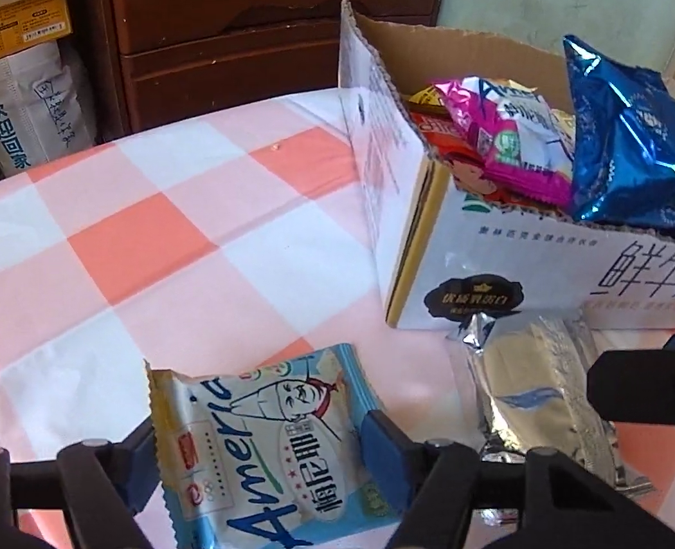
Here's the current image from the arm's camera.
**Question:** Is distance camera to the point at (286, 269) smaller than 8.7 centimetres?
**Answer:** no

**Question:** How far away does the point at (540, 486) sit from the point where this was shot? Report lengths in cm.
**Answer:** 7.8

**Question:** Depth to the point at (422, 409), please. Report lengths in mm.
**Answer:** 173

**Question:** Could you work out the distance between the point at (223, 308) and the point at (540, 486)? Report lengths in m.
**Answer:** 0.142

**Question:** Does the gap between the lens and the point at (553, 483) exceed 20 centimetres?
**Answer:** no

